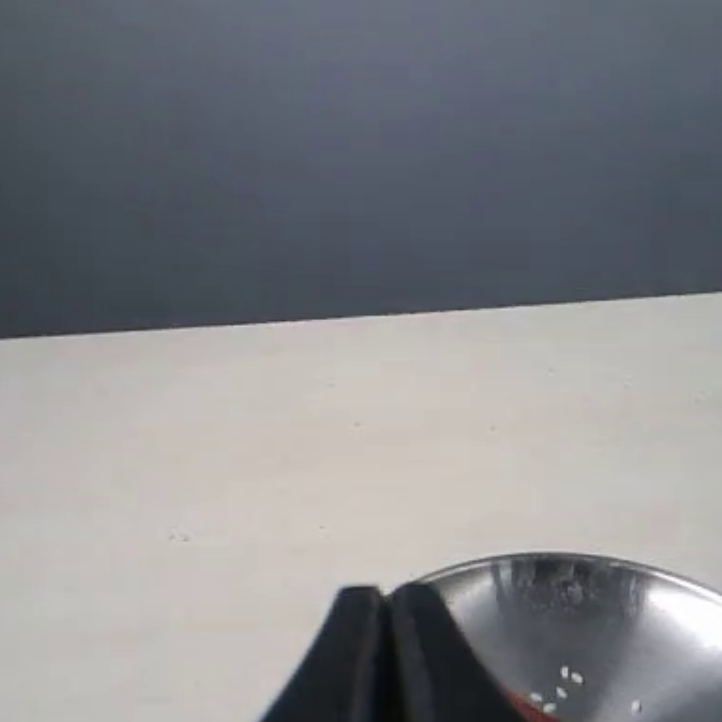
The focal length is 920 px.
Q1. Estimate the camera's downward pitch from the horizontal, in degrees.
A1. 26°.

